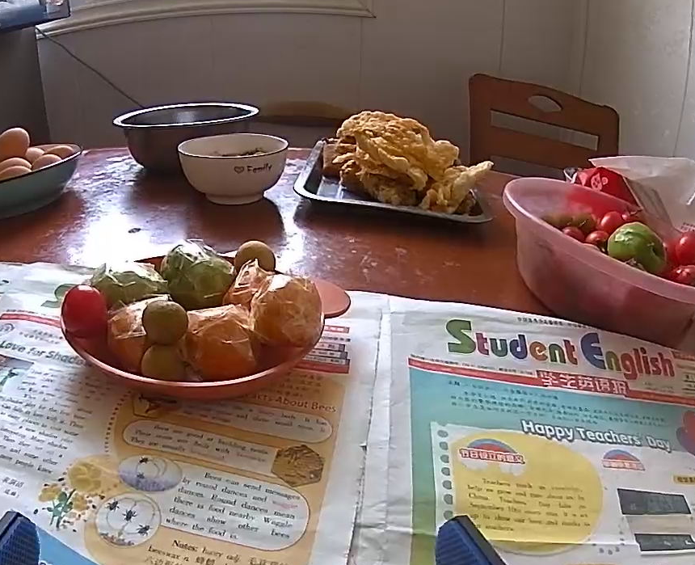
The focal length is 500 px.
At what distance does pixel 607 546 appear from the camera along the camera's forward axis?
0.615 ft

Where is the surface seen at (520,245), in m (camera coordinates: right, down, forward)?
(0.145, -0.036, 0.400)

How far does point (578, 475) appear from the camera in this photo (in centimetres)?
22.7

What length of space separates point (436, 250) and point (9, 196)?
44.4 cm

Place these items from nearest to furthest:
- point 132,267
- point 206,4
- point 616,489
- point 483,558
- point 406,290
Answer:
point 483,558
point 616,489
point 132,267
point 406,290
point 206,4

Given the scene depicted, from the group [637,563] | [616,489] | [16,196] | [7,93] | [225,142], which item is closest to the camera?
[637,563]

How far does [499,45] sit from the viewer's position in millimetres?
1258

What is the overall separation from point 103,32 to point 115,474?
1343 millimetres

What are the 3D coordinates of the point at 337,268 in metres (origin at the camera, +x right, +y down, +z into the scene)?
(-0.008, -0.011, 0.394)

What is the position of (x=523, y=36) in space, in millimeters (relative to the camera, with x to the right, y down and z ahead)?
(534, -719, 1248)

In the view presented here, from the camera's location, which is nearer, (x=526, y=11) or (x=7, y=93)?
(x=7, y=93)

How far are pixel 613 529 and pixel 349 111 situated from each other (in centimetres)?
123.7

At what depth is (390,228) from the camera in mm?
483

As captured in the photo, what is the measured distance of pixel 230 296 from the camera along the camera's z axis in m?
0.277

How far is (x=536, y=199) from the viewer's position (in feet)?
1.466

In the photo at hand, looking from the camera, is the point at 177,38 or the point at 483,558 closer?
the point at 483,558

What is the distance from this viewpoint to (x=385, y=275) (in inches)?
15.52

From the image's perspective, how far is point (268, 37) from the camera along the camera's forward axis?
121.2cm

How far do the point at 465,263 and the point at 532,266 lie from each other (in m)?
0.068

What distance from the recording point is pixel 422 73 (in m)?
1.287

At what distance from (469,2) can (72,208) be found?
3.911 ft

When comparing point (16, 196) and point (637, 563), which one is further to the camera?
point (16, 196)

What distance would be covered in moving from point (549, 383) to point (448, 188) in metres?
0.266
